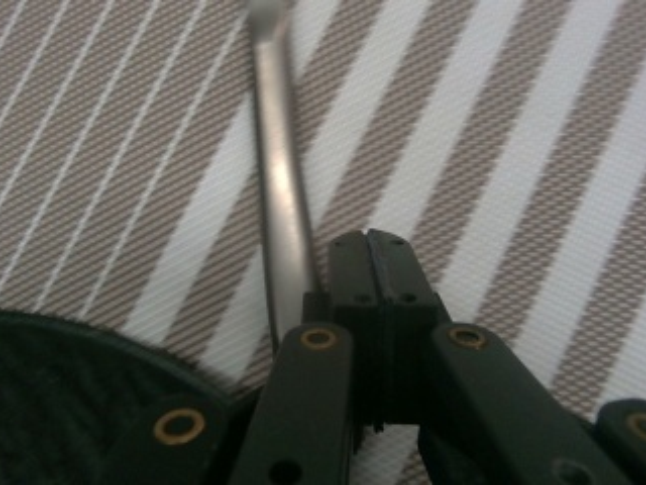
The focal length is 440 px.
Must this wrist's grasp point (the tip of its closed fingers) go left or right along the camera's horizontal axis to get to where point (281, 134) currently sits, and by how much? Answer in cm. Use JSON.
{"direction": "left", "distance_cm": 2.0}

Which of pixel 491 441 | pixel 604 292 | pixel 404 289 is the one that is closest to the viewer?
pixel 491 441

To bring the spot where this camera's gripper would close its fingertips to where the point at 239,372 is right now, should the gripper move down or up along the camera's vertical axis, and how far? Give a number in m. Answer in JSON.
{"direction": "down", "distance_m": 0.027}

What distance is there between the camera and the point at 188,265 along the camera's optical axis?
11.6 centimetres

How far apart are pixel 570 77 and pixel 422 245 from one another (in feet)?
0.194

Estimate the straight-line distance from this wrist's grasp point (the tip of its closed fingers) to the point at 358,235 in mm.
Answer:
8

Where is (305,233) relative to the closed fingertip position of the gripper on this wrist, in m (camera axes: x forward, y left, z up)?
(0.000, 0.014, 0.009)

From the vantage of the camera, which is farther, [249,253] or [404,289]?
[249,253]

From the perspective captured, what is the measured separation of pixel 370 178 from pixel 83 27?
0.095m

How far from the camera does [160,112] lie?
0.399 feet

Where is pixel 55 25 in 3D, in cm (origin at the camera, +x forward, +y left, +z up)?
(12.7, 7.8, 6.3)

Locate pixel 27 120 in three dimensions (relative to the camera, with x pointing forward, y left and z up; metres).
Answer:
(0.125, 0.084, 0.035)

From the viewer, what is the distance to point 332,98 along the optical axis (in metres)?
0.118

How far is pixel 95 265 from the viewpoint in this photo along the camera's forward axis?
0.387 feet

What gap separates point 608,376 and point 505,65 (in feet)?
0.271

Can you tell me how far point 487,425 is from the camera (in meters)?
0.052

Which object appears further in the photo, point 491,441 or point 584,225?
point 584,225

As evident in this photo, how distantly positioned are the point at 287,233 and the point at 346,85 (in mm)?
43

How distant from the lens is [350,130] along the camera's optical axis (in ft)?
0.383

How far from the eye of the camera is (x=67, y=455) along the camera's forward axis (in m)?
0.096

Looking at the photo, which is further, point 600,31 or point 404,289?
point 600,31

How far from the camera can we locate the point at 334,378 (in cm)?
6.0

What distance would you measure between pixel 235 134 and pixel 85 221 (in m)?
0.047

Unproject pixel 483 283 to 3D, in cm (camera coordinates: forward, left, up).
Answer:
(10.9, -4.0, -1.0)

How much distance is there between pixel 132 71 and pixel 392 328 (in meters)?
0.104

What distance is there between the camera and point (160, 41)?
0.124 metres

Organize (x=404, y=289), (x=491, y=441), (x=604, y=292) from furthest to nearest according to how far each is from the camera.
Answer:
(x=604, y=292) > (x=404, y=289) > (x=491, y=441)
